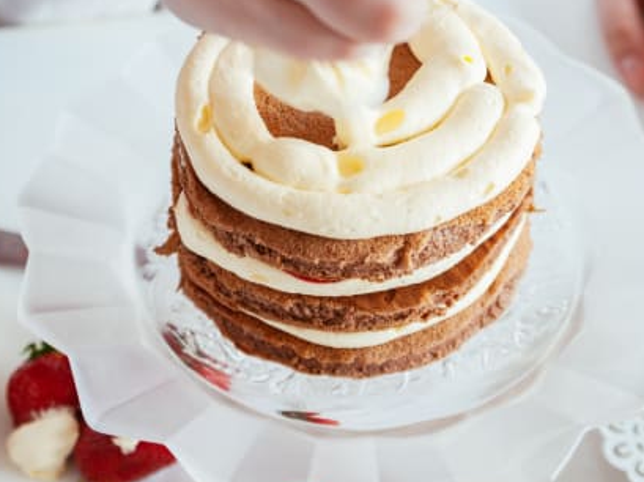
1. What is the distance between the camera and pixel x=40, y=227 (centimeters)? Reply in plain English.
I'd say 70.1 centimetres.
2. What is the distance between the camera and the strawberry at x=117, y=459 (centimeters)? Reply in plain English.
I'd say 66.4 centimetres.
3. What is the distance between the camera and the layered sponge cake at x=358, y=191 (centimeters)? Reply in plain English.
I'd say 61.8 centimetres.
